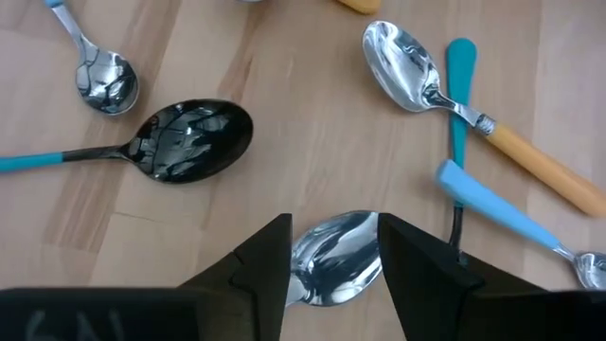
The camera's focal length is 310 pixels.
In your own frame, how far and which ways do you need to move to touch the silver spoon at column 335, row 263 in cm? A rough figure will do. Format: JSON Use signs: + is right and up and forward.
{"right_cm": 0, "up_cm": -4, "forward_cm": 3}
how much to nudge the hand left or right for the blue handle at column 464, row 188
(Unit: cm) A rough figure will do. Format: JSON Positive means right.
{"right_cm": 8}
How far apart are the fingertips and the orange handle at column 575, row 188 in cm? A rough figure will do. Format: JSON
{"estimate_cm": 18}
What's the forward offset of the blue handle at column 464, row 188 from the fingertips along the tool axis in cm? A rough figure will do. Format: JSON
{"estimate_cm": 6}
